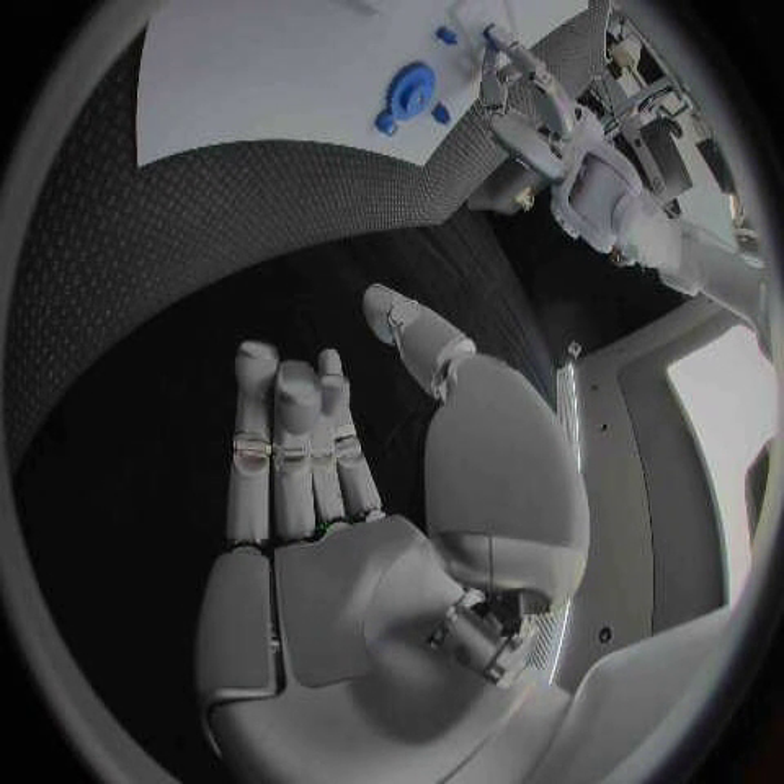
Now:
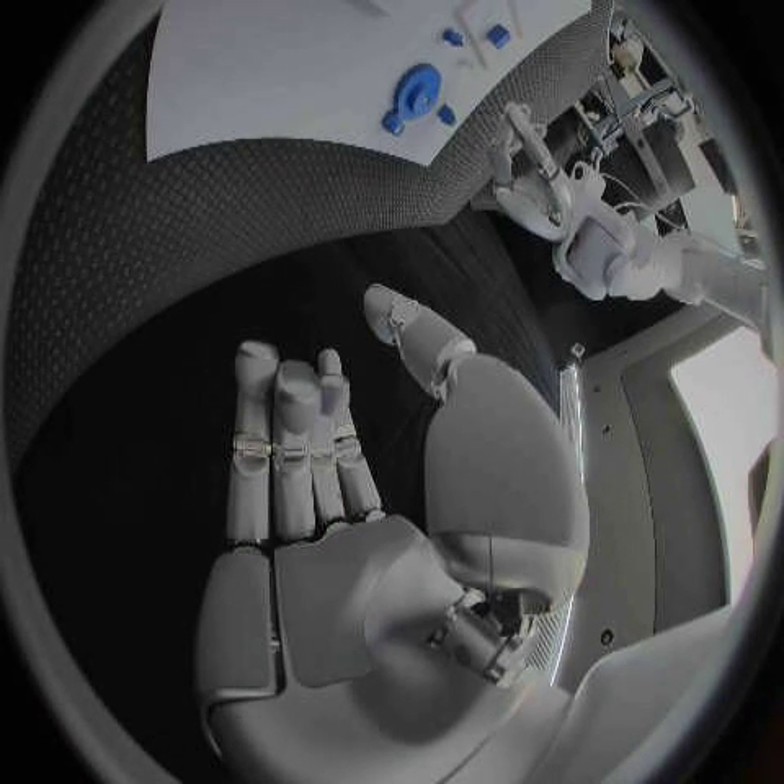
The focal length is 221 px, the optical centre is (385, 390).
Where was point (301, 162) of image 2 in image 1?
[295, 164]
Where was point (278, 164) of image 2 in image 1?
[272, 166]
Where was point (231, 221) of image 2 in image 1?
[225, 223]
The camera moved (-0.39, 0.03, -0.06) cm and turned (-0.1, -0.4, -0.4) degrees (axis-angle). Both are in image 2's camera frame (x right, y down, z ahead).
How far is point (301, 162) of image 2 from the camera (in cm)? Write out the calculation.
In image 1: (295, 164)
Lens distortion: too large to triangulate
Depth ~ 17.6 cm
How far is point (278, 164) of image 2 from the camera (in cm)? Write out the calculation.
In image 1: (272, 166)
Lens distortion: too large to triangulate
Depth ~ 15.9 cm
